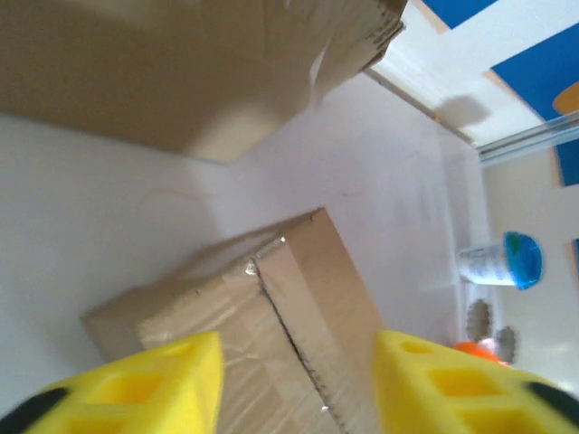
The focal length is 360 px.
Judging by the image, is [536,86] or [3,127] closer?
[3,127]

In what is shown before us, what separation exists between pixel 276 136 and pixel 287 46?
0.760ft

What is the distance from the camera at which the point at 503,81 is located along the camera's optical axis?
2.113 feet

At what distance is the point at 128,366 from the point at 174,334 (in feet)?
0.30

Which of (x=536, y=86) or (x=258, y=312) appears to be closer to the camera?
(x=258, y=312)

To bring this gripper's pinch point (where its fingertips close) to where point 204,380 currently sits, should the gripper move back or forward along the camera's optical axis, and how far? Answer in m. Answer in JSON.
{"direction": "back", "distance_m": 0.020}

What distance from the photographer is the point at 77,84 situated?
0.779 ft

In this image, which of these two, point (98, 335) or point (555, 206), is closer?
point (98, 335)

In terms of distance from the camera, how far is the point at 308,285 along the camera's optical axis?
211 mm

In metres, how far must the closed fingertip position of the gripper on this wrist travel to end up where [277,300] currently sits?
0.10

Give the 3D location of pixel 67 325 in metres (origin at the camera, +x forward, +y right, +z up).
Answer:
(0.267, -0.169, -0.083)

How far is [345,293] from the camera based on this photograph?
227 mm

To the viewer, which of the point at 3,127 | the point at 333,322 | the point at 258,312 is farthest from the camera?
the point at 3,127

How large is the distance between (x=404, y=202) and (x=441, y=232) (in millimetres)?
112

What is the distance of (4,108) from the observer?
26.1cm

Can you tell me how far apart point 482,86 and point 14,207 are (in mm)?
730

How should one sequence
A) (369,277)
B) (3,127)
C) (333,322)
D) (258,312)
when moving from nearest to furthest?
(258,312) → (333,322) → (3,127) → (369,277)

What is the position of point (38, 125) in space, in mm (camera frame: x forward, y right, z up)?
(284, -203, 74)

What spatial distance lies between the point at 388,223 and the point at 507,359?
0.35 meters

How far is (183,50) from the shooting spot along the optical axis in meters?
0.21

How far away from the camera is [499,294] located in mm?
780

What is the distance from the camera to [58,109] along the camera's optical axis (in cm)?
26.5

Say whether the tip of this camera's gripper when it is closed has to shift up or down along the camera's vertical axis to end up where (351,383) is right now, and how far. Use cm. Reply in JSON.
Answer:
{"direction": "down", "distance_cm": 6.6}

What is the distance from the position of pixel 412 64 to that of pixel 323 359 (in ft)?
1.86

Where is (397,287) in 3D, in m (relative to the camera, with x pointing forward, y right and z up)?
(0.525, 0.159, -0.106)

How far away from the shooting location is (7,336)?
0.24 metres

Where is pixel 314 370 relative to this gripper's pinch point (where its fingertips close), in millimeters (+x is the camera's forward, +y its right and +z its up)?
(106, 12, -52)
